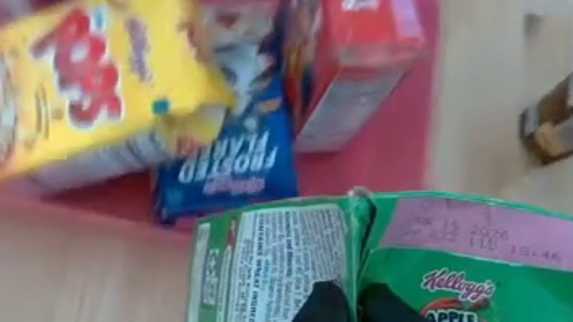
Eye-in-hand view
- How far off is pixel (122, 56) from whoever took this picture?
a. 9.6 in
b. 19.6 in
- a.
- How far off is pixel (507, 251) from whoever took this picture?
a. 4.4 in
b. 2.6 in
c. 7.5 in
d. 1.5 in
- a.
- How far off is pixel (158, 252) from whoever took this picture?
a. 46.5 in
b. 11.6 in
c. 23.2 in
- b.
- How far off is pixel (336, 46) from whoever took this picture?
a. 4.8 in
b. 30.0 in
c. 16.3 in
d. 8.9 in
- d.
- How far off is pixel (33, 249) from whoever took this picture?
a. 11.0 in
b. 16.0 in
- a.
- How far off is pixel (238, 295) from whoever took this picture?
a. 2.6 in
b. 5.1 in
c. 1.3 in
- b.
